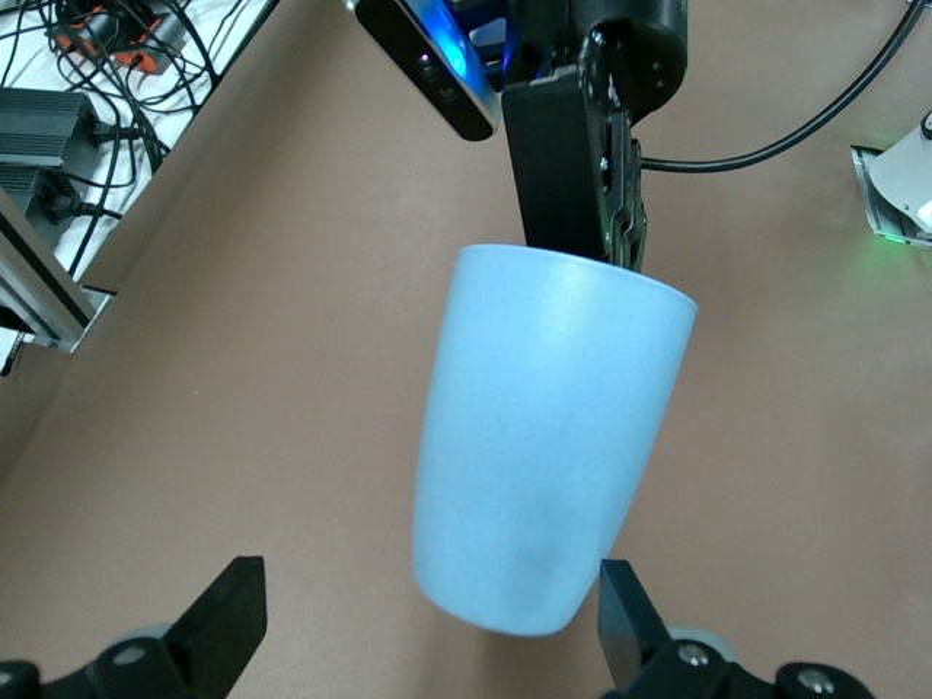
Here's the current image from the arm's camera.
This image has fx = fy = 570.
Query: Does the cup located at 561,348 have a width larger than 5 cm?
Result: yep
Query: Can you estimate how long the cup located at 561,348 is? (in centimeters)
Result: 11 cm
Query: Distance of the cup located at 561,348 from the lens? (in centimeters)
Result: 15 cm
